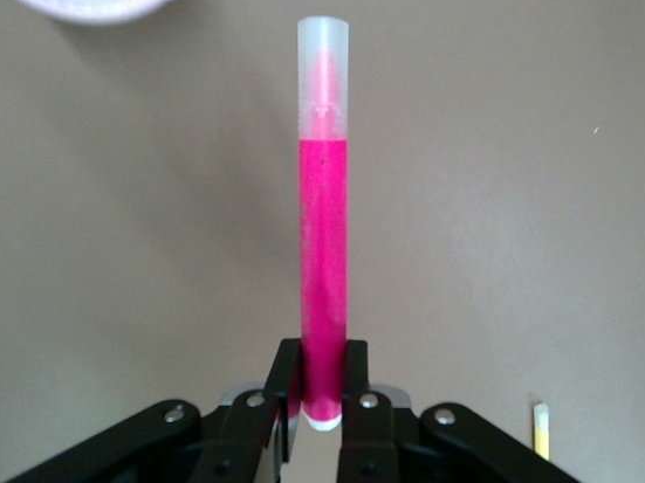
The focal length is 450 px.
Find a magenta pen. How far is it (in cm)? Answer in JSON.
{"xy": [323, 35], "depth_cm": 12.4}
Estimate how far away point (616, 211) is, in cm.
41.2
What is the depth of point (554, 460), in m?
0.57
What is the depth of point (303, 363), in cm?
14.4
